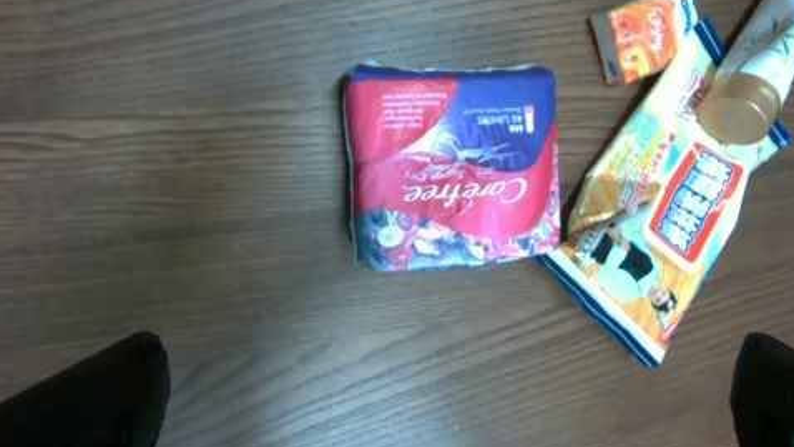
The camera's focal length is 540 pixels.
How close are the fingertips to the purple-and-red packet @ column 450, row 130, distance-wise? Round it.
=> 23 cm
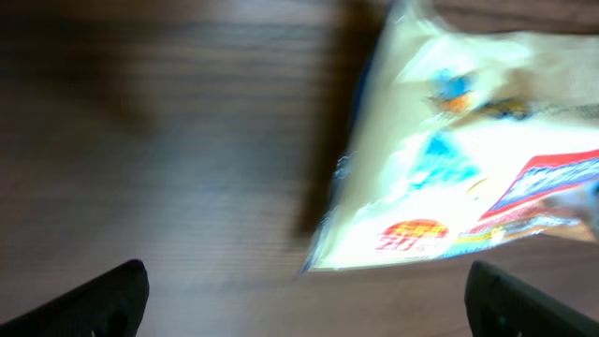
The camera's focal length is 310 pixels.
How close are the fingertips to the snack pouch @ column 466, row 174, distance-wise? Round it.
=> 9 cm
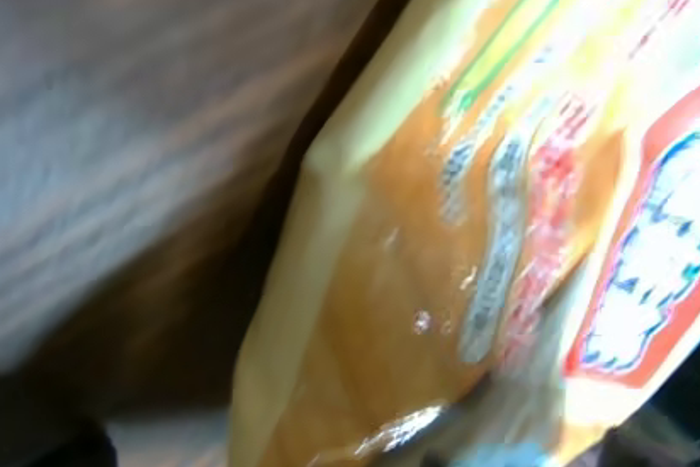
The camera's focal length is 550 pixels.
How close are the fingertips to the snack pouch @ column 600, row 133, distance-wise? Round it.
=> 7 cm
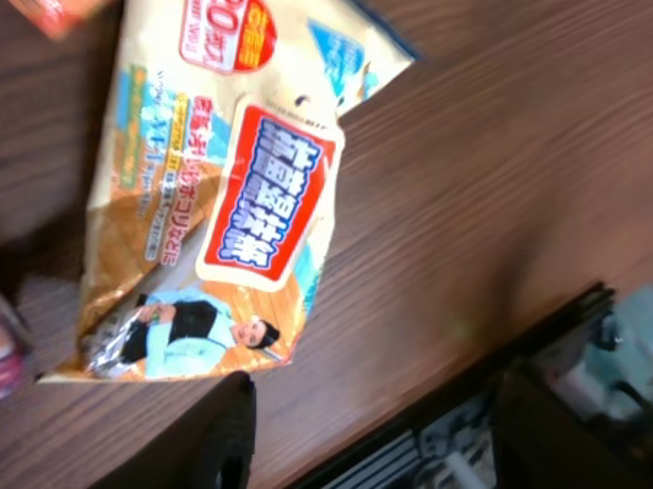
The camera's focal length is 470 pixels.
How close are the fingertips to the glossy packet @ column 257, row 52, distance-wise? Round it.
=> 15 cm
